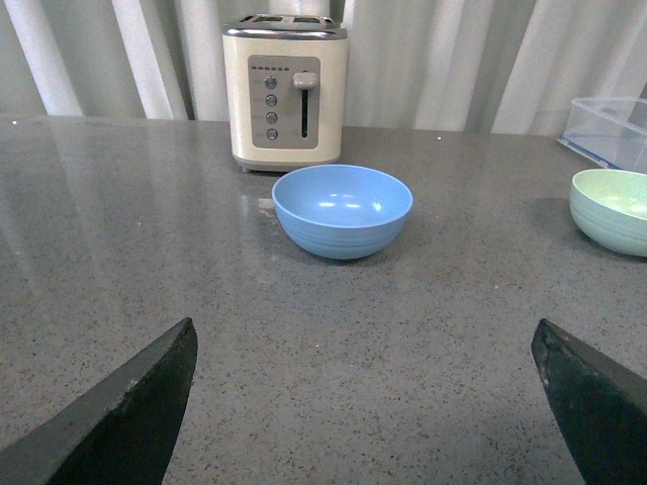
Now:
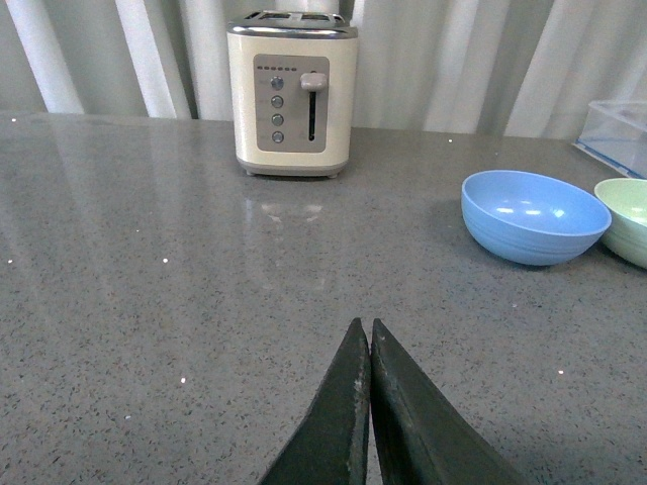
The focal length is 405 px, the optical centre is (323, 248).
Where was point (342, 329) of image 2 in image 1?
[334, 310]
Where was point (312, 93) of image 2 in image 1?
[305, 91]
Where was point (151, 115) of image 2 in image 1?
[148, 117]
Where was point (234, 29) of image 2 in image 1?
[228, 32]
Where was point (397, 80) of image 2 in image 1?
[387, 80]
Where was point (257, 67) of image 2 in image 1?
[251, 67]
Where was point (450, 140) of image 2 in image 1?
[439, 138]
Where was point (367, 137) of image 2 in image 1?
[359, 135]
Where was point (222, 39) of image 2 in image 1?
[218, 42]
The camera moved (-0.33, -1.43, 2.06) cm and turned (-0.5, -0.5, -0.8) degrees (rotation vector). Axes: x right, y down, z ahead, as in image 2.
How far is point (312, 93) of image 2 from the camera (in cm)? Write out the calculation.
Match in image 1: (305, 91)
Lens distortion: small
With the camera's turn undone = (305, 91) rotated by (0.5, 0.5, 0.8) degrees = (311, 87)
Parallax in y = 87 - 93 = -6 px, too small to triangulate
Estimated depth ≈ 46.1 cm
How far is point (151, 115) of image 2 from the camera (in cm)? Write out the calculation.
Match in image 1: (148, 117)
Lens distortion: small
With the camera's turn undone = (148, 117) rotated by (0.5, 0.5, 0.8) degrees = (154, 111)
Parallax in y = 111 - 115 = -4 px, too small to triangulate
Estimated depth ≈ 74.9 cm
